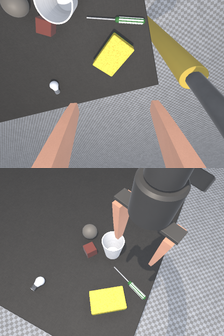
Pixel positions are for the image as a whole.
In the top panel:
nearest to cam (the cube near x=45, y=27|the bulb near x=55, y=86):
the cube
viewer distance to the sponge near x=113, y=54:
14.8 inches
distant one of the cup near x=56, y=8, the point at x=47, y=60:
the point at x=47, y=60
